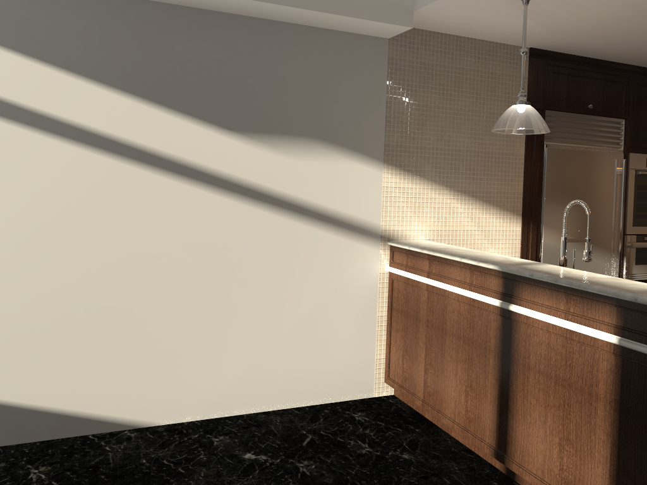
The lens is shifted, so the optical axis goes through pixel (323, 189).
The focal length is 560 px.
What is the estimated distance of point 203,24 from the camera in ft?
11.0

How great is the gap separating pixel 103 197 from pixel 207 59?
1016mm

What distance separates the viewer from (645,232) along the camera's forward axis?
491cm

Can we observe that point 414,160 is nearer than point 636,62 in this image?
Yes

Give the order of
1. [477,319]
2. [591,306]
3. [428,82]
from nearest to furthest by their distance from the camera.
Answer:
1. [591,306]
2. [477,319]
3. [428,82]

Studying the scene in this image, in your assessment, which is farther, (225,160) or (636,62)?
(636,62)

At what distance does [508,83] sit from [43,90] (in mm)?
3195

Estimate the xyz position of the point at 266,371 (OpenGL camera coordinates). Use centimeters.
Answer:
(-36, -116, -356)

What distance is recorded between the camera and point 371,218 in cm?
383

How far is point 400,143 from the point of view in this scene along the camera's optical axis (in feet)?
12.8

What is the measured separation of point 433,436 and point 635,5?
281 centimetres

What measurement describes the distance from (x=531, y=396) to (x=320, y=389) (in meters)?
1.50

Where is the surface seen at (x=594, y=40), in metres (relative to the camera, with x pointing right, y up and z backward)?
(1.97, 1.09, -4.05)

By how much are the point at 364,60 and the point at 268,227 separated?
1301 mm

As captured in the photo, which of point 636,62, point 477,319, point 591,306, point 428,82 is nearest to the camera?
point 591,306

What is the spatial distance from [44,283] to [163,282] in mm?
633

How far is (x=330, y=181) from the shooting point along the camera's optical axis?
3.70 m

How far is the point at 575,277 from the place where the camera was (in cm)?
252

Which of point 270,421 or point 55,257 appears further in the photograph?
point 270,421

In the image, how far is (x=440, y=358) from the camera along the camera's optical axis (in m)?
3.33

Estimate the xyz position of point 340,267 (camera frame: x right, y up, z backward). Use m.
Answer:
(0.12, -0.52, -3.75)

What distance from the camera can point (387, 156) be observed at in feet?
12.7

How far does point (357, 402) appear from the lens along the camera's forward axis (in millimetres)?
3771
